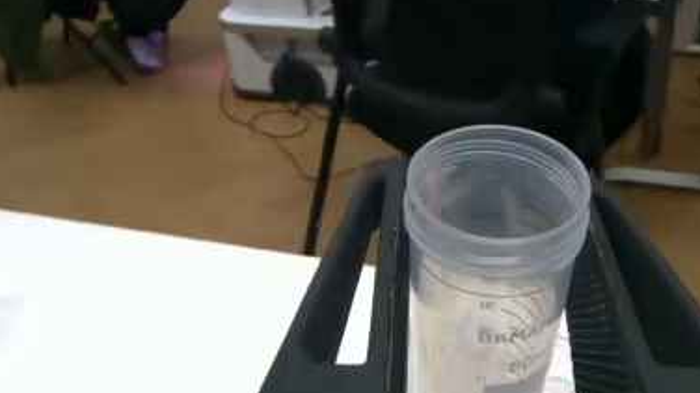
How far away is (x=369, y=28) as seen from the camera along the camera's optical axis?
1.133m

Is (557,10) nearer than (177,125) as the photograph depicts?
Yes

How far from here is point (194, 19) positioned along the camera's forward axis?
2.901 m

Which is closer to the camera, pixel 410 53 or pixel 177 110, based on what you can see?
pixel 410 53

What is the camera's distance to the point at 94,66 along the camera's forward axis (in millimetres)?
2559

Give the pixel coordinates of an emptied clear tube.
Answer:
[490, 317]

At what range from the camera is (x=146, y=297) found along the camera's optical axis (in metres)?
0.464

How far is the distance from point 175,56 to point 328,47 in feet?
5.069

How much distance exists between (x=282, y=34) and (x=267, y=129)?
1.025 ft

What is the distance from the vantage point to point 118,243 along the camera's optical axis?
1.695 ft

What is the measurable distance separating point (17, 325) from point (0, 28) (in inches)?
85.52

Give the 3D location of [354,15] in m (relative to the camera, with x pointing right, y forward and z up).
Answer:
(0.012, 1.100, 0.323)

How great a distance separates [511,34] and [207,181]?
45.80 inches

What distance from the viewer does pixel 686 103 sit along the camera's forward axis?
198.4cm

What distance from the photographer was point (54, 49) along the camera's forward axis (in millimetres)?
2726

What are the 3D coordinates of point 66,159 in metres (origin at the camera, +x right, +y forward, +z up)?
(-0.873, 2.022, 0.114)

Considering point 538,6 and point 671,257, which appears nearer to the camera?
point 538,6

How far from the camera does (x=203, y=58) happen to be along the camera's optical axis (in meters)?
2.535
